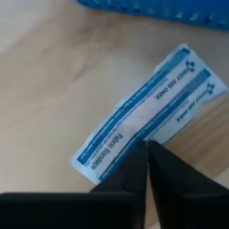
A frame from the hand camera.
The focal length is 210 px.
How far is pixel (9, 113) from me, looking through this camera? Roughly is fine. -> Looks like 0.11 metres.
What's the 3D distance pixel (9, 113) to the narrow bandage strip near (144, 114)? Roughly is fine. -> Looks like 0.07 metres.
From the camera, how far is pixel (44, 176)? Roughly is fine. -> Its depth is about 0.11 metres.
